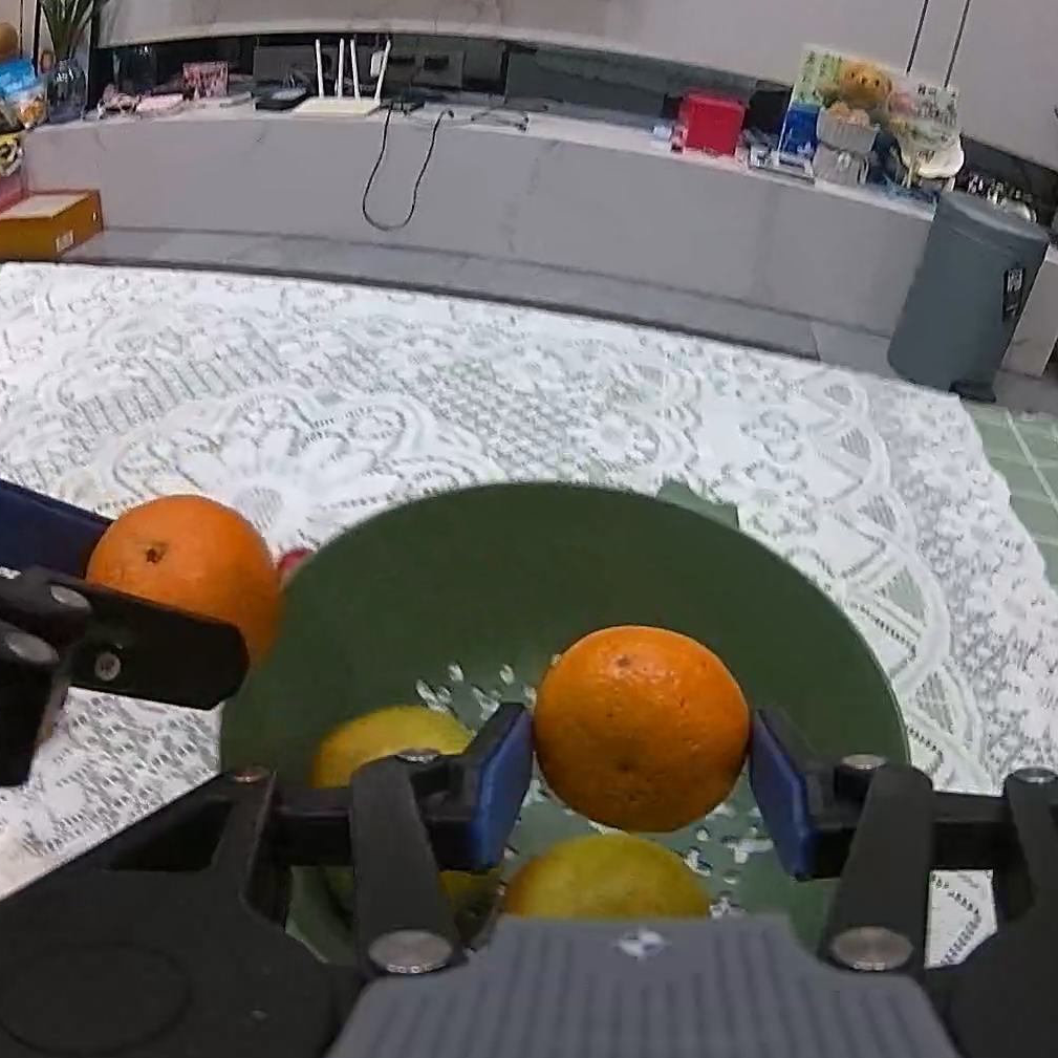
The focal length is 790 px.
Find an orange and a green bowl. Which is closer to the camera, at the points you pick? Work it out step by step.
Orange: pixel (641, 719), depth ≈ 13.7 cm
Green bowl: pixel (448, 601), depth ≈ 28.5 cm
Depths: 13.7 < 28.5
Closer: orange
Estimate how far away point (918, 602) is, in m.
0.40
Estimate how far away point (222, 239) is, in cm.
164.8
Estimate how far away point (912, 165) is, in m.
1.64
